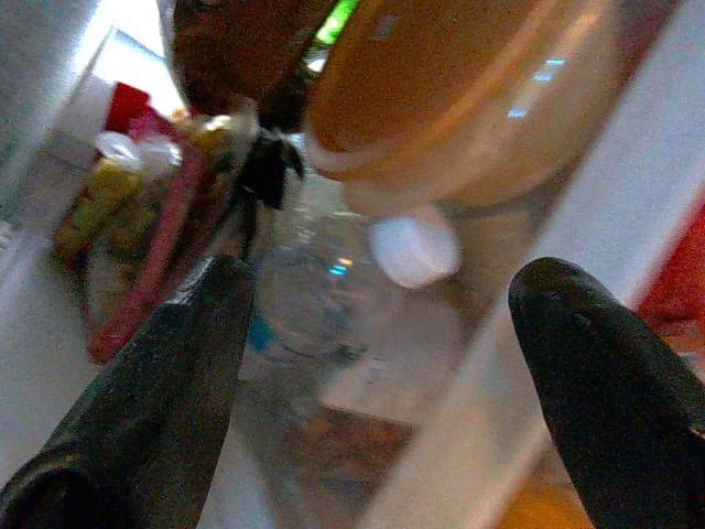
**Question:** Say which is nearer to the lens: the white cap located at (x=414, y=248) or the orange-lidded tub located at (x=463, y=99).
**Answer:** The orange-lidded tub

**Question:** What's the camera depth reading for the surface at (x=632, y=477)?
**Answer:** 6.4 centimeters

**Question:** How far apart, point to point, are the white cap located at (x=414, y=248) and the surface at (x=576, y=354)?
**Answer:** 8.6 centimeters

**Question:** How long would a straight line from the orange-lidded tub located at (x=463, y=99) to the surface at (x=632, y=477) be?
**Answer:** 9.2 centimeters

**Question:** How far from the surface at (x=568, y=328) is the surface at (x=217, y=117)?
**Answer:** 30.5 centimeters

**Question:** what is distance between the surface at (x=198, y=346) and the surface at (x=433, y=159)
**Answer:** 8.5 centimeters

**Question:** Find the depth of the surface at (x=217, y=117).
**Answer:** 32.4 centimeters

